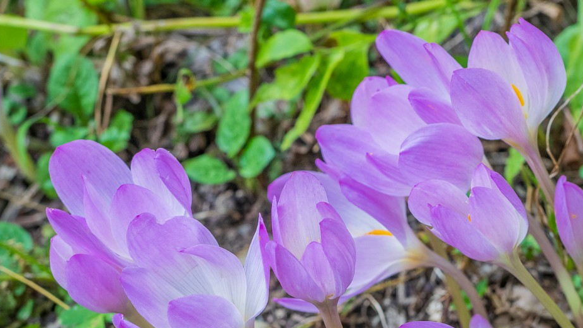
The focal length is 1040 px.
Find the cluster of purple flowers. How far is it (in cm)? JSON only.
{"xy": [344, 245], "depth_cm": 39.2}
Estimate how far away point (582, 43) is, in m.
0.614
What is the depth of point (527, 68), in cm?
42.0
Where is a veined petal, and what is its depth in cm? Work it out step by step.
Position in the image: (257, 273)
Edges: (254, 316), (260, 216)
Span in pixels = sqrt((260 - 254)**2 + (316 - 216)**2) = 100 px
True span ~ 3.9 cm
Depth = focal length * true span / span in pixels = 1040 * 3.9 / 100 = 40.6 cm
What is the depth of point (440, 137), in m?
0.411
